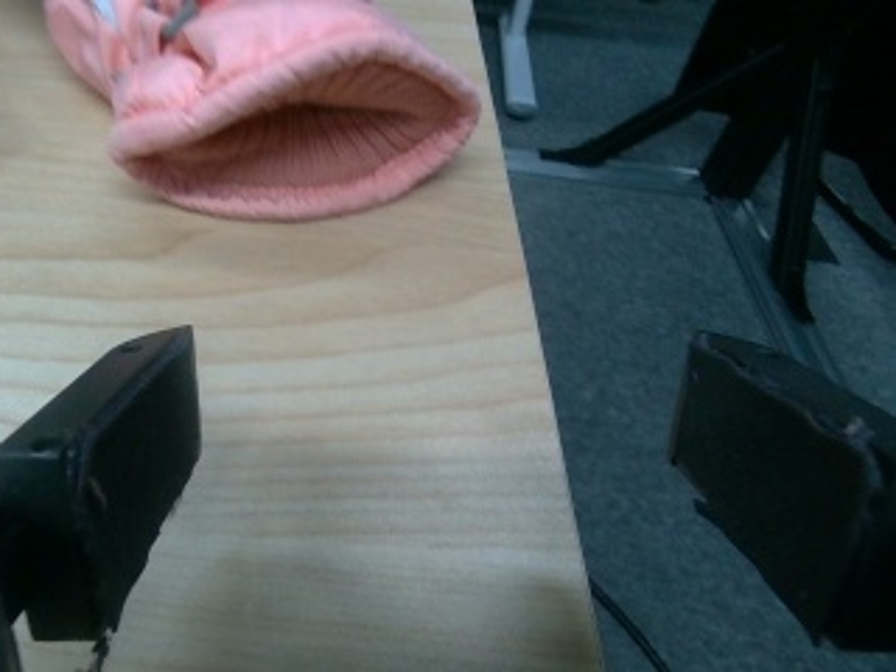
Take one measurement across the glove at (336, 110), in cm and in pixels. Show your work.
True span ≈ 10.0 cm
Opposite edges: (116, 110), (477, 110)
Apparent span = 477 − 116 = 361 px
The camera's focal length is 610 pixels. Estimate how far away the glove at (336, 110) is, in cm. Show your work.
Depth = focal length × true span / apparent span = 610 × 10.0 / 361 = 16.9 cm
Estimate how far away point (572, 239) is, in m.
1.16
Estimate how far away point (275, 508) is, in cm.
12.1
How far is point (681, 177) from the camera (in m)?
1.32
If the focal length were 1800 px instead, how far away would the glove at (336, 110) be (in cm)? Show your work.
Depth = focal length × true span / apparent span = 1800 × 10.0 / 361 = 49.9 cm
